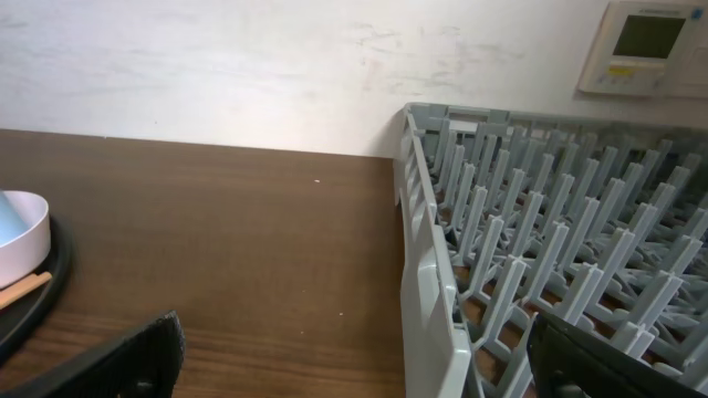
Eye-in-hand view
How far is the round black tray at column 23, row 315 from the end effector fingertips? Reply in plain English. Close to 0.334 m.
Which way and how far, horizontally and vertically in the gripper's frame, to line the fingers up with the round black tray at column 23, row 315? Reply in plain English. Move the gripper 0.266 m left and 0.136 m down.
